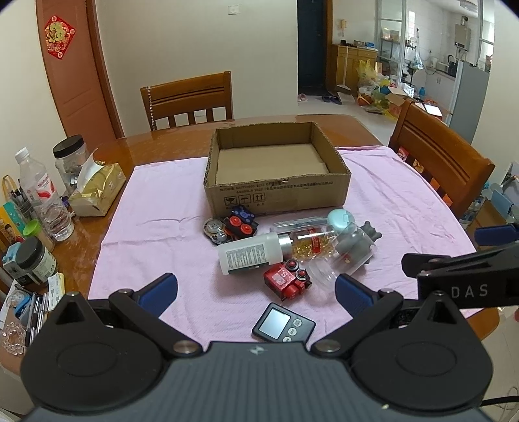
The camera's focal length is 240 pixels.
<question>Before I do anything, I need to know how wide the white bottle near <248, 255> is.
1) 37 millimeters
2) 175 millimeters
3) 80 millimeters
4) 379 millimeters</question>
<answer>1)</answer>
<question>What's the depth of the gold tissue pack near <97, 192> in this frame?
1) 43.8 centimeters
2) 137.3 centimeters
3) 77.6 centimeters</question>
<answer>1)</answer>
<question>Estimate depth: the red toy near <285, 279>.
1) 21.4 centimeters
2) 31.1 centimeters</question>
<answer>2)</answer>
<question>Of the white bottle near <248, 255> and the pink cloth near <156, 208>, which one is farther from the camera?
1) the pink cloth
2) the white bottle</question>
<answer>1)</answer>
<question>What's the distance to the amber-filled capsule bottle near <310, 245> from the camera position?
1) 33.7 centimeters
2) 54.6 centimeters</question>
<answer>1)</answer>
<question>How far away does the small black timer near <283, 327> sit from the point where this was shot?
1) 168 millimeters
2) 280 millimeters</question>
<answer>2)</answer>
